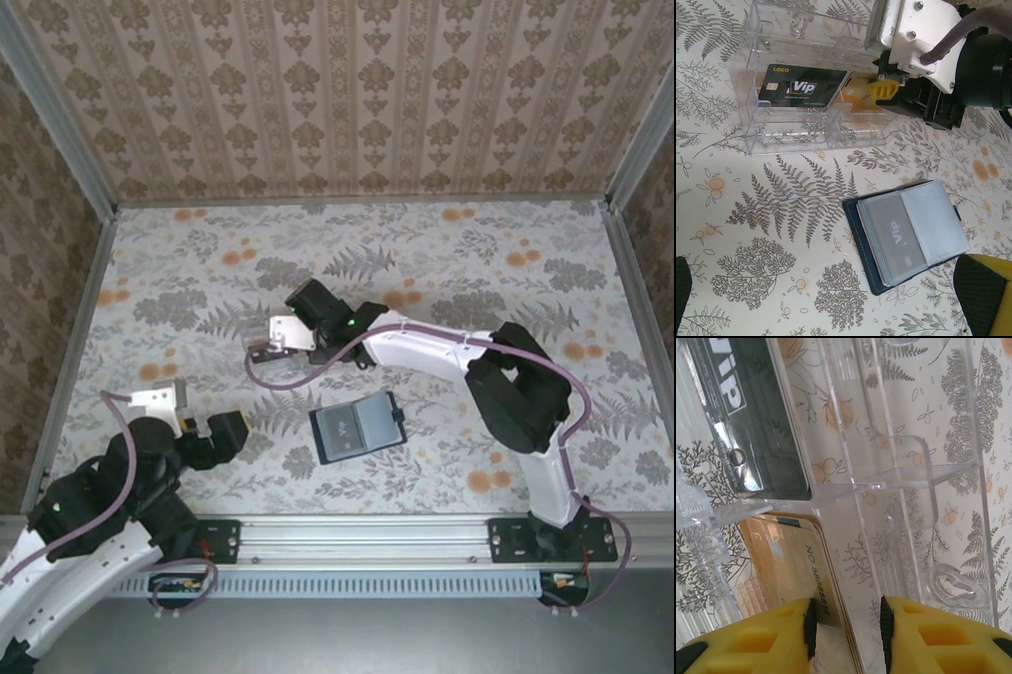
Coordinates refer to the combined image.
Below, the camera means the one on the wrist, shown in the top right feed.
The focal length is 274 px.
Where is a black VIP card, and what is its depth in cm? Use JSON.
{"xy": [801, 88], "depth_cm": 27.8}
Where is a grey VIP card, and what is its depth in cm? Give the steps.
Location: (891, 231)
Endpoints: (876, 197), (907, 277)
Apparent size = sqrt((907 - 876)**2 + (277 - 197)**2) = 86 px
Physical size ~ 9.4 cm
Depth = focal length * physical size / apparent size = 274 * 9.4 / 86 = 29.9 cm
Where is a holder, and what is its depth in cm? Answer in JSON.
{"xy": [866, 241], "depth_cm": 29.7}
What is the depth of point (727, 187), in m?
0.256
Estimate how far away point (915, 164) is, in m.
0.396
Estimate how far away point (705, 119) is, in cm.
27.2
